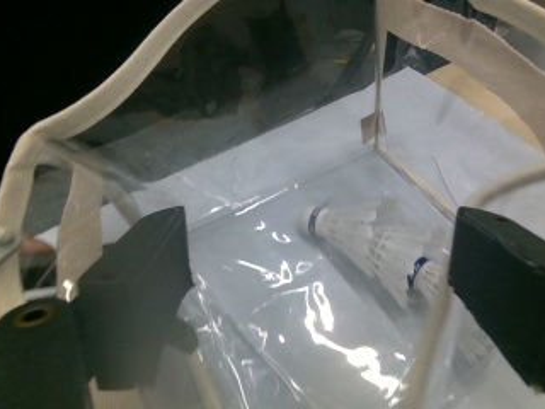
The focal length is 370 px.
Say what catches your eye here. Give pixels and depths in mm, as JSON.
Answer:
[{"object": "white shuttlecock", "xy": [368, 244], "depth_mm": 308}]

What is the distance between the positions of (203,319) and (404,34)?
0.813 ft

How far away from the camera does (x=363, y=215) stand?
1.074ft

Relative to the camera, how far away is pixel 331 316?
0.905 feet

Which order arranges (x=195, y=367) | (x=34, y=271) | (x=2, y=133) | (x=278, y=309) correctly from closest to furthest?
1. (x=34, y=271)
2. (x=195, y=367)
3. (x=278, y=309)
4. (x=2, y=133)

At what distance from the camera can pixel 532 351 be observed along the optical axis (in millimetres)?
70

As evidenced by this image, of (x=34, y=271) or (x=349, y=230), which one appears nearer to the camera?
(x=34, y=271)

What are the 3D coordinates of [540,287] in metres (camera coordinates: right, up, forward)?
(0.050, -0.016, 0.067)

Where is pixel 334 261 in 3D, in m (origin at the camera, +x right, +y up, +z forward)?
(0.051, -0.047, 0.303)

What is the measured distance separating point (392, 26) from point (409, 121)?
0.554 ft

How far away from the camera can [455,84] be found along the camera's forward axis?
451 mm

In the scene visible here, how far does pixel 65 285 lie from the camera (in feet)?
0.564

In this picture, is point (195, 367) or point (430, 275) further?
point (430, 275)

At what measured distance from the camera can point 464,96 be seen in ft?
1.416

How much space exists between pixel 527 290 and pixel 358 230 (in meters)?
0.249

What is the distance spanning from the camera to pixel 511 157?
0.349m

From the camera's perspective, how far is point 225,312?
0.935 feet

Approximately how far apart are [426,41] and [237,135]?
224 millimetres
